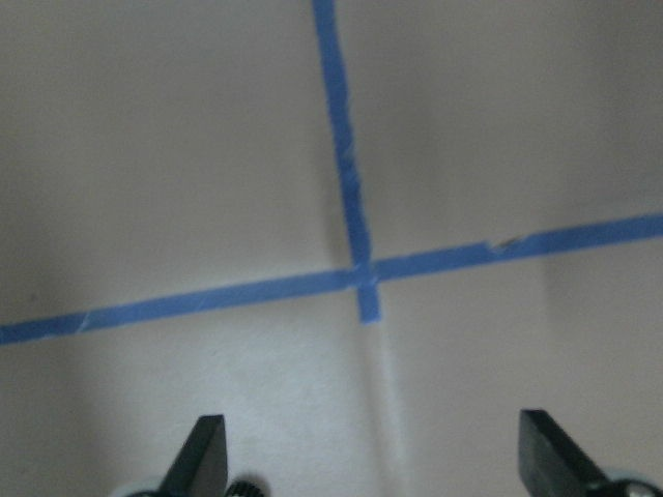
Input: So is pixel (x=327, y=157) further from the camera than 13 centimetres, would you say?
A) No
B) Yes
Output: B
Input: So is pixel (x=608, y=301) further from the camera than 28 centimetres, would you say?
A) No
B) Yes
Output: A
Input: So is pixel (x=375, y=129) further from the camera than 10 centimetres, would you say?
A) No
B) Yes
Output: B
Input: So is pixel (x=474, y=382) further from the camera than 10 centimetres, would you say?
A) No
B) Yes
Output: B
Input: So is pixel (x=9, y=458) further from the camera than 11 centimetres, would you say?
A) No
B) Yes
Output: B
